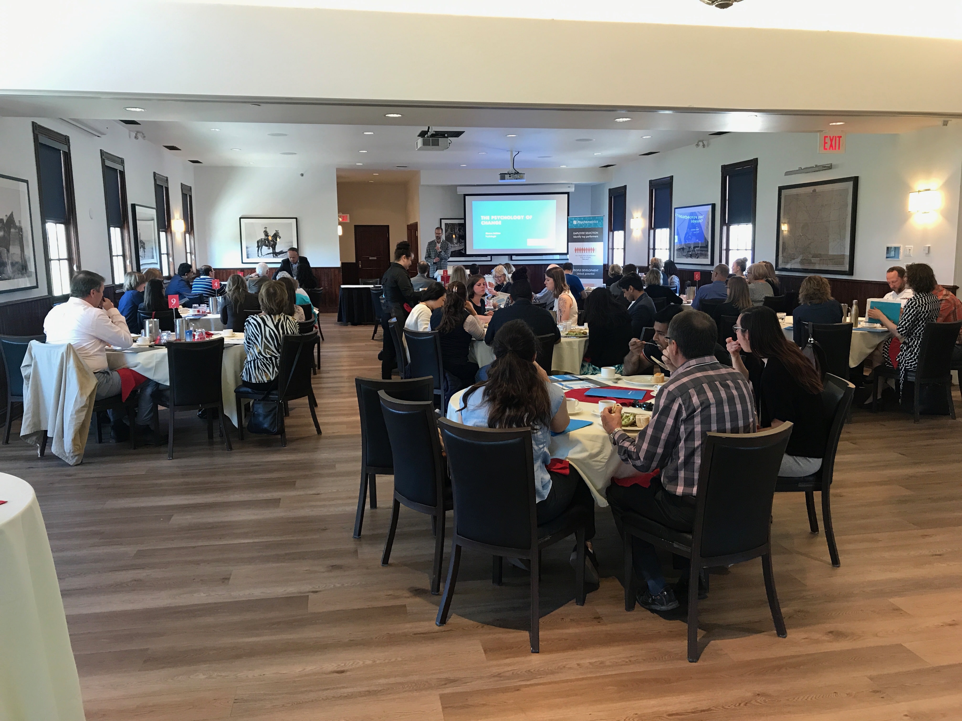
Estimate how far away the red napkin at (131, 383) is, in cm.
559.4
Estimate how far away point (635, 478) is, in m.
3.31
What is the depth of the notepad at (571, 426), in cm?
324.0
